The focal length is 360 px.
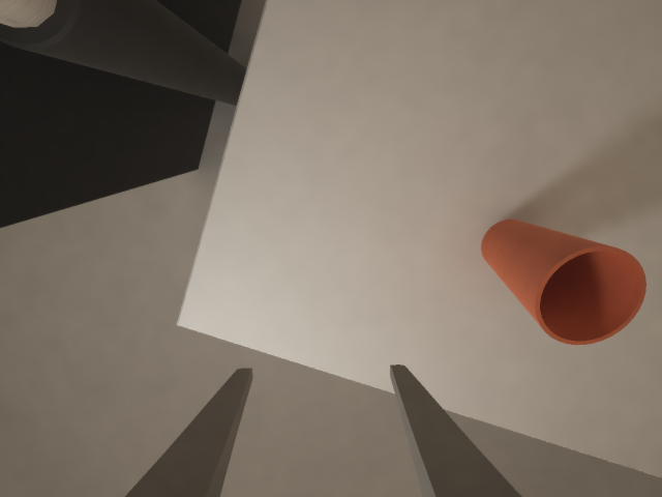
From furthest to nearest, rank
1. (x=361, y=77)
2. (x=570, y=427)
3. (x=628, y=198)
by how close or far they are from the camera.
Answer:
(x=570, y=427), (x=628, y=198), (x=361, y=77)

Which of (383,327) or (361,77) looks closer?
(361,77)

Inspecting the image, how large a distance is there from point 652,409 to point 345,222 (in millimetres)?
396

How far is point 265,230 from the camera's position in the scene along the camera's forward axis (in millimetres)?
329

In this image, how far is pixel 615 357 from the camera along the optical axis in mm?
372

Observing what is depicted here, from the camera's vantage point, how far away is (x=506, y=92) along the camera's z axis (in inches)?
11.55

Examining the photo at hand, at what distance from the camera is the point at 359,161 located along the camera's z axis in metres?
0.31

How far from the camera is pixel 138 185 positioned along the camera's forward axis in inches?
28.42

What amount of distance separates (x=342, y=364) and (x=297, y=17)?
1.034 feet

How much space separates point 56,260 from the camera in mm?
1140

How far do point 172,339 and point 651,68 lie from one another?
1.31 meters

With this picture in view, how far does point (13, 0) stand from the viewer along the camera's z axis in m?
0.23

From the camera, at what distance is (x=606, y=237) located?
0.33 m

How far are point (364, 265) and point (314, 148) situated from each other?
0.12 m

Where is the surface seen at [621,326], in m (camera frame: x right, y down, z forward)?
(0.188, 0.051, 0.234)

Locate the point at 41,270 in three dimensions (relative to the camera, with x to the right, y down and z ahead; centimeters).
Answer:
(-92.2, 7.1, 115.1)

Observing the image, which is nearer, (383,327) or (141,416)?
(383,327)
